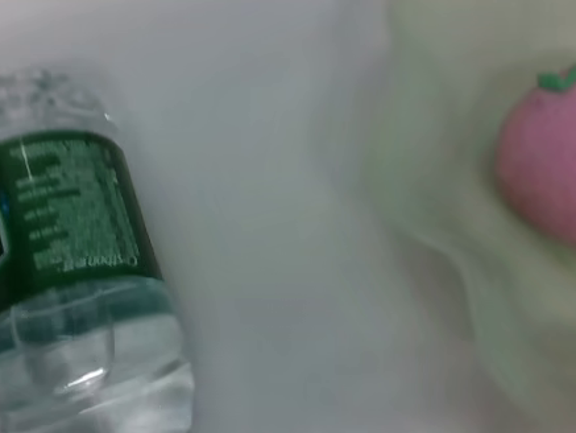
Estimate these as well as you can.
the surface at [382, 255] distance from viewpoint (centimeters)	29.2
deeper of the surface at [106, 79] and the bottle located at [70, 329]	surface at [106, 79]
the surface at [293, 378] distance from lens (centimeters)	27.4
